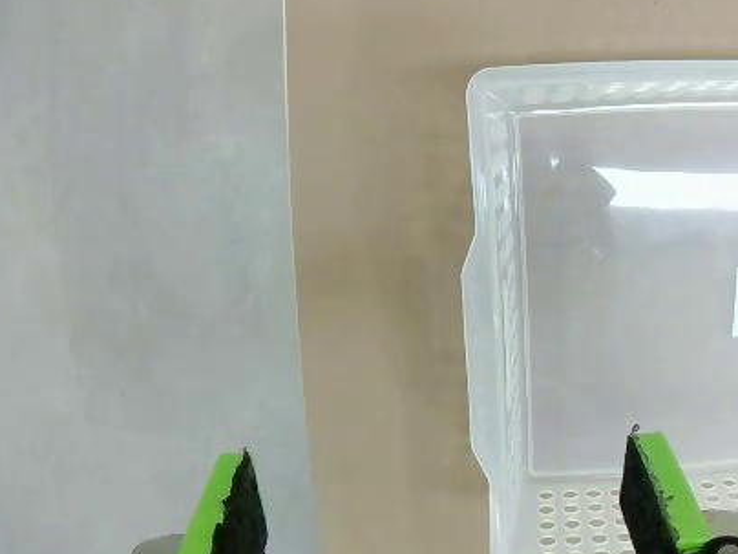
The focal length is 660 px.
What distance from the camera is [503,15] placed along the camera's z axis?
0.912 feet

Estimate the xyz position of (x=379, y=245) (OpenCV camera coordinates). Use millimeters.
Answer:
(5, -15, 316)

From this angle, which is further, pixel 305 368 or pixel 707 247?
pixel 305 368

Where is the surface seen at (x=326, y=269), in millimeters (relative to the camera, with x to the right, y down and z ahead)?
(-21, -4, 325)

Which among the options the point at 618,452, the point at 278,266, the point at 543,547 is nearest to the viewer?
the point at 543,547

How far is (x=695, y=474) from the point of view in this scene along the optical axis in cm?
30.3

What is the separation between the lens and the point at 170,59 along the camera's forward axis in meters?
1.229

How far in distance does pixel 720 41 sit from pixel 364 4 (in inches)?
6.53

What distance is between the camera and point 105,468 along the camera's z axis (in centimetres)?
151.1

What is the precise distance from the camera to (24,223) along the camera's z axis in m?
1.400

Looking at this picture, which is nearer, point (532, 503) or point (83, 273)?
point (532, 503)

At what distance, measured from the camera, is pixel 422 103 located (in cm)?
29.6

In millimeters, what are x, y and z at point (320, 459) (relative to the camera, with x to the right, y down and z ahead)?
(-27, 99, 352)

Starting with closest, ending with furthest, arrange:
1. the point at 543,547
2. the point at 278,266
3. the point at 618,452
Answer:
the point at 543,547
the point at 618,452
the point at 278,266

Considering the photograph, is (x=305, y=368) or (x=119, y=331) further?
(x=119, y=331)

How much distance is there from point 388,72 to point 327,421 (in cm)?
18.0

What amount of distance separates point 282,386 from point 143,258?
0.395 m

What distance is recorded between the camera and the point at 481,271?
23.7 centimetres

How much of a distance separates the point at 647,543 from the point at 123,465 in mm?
1575

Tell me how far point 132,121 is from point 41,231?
14.13 inches

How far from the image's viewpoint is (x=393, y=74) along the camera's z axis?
29.6 cm

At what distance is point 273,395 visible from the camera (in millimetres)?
1347

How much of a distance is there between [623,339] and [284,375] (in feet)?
3.563
